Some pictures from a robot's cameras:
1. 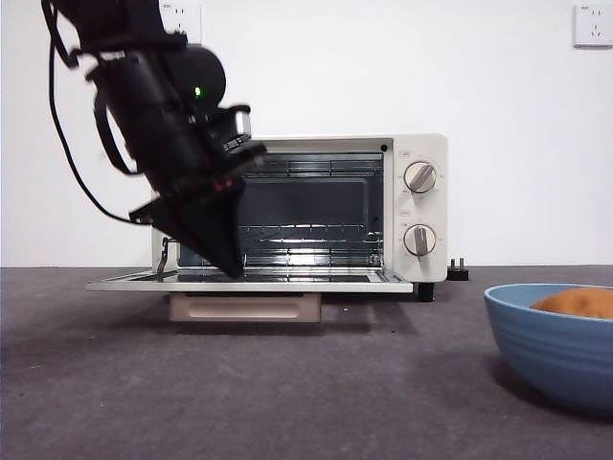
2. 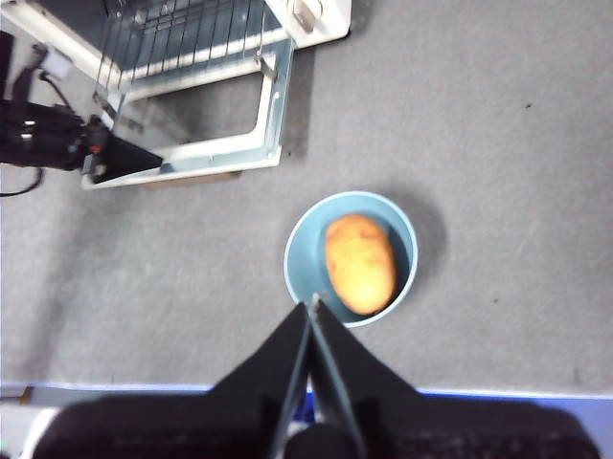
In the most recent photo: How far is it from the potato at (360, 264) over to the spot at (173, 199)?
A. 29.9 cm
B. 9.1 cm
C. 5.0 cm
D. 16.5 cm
A
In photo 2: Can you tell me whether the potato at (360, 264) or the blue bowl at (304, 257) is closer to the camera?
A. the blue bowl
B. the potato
B
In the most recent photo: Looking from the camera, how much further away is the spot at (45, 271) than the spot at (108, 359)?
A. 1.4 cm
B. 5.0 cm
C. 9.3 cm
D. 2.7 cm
C
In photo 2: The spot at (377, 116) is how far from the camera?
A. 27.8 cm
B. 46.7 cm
B
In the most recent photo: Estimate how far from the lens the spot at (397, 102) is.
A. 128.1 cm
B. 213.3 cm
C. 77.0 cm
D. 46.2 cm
D
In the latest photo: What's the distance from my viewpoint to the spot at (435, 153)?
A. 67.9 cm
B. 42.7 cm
B
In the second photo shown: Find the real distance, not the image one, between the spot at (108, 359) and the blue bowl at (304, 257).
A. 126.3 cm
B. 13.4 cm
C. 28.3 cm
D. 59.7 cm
C
